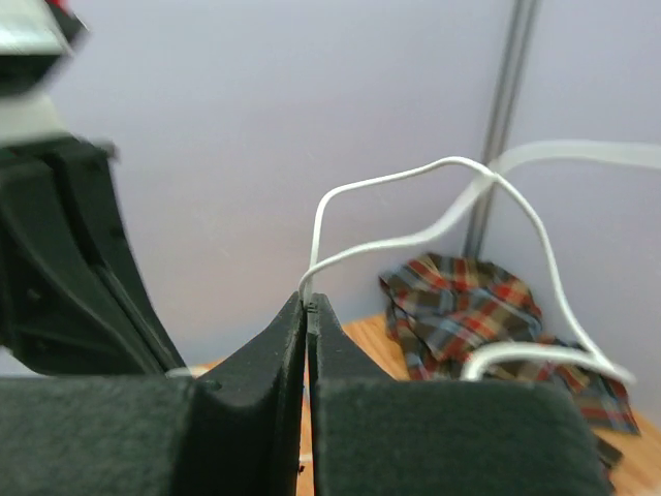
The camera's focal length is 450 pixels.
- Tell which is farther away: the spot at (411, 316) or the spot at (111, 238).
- It's the spot at (411, 316).
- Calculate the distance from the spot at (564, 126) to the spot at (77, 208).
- It's about 27.9 in.
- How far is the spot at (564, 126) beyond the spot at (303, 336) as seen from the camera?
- Just about 22.9 in.
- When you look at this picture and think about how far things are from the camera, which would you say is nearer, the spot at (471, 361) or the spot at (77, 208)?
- The spot at (77, 208) is nearer.
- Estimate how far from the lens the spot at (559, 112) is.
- Depth: 27.2 in.
